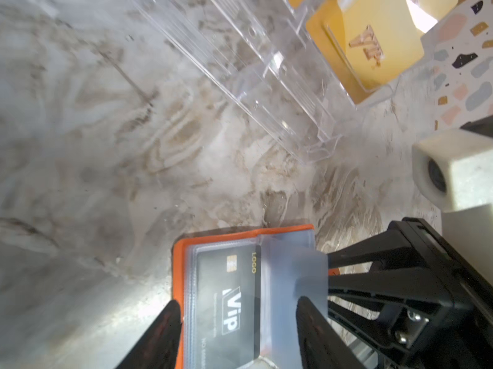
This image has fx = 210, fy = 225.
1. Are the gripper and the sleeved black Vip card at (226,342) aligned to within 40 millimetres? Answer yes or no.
no
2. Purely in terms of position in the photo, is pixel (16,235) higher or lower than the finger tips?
In the photo, pixel (16,235) appears higher than the finger tips.
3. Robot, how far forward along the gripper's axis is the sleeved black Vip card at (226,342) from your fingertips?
Still 2.9 centimetres.
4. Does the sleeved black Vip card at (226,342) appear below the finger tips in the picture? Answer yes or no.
Yes.
